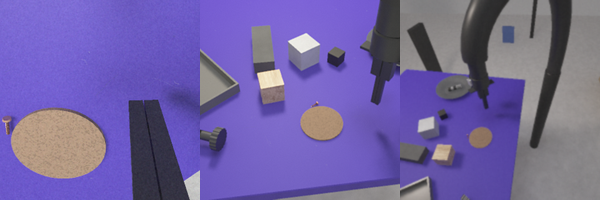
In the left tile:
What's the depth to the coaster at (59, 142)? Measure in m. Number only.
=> 0.200
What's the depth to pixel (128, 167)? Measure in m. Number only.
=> 0.221
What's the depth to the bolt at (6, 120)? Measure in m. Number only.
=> 0.186
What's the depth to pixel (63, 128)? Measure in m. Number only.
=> 0.190
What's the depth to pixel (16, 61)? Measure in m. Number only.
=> 0.160
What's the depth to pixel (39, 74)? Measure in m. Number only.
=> 0.165
